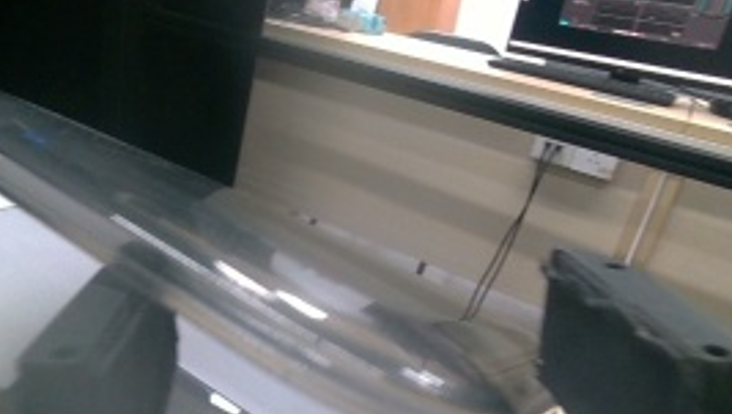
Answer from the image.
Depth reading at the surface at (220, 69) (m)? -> ~1.31 meters
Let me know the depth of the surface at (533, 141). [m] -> ~1.36 meters
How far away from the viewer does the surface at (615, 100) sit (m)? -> ~1.35 meters
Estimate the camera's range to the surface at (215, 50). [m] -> ~1.31 meters
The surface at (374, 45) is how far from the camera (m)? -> ~1.53 meters
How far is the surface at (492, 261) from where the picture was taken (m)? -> ~1.47 meters
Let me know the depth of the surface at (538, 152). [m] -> ~1.34 meters
